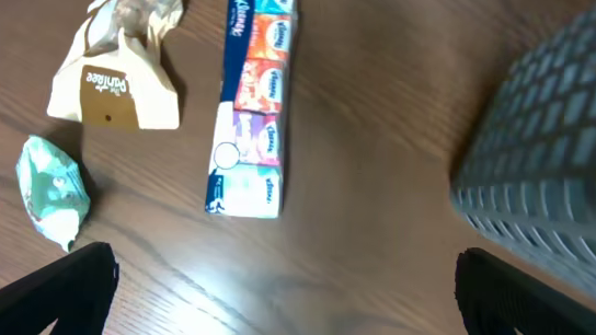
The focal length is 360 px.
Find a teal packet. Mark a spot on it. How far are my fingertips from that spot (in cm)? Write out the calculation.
Where the fingertips would meet: at (282, 264), depth ≈ 9.5 cm
Teal packet: at (56, 199), depth ≈ 35.9 cm
Forward = object depth − fingertip depth = 35.9 − 9.5 = 26.4 cm
Right of the fingertips ≈ -23.3 cm
Down from the fingertips ≈ 2.9 cm
Total distance = √(forward² + right² + down²) = √(26.4² + (-23.3)² + 2.9²) = 35.3 cm
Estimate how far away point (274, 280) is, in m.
0.39
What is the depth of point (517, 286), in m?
0.07
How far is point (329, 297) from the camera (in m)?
0.40
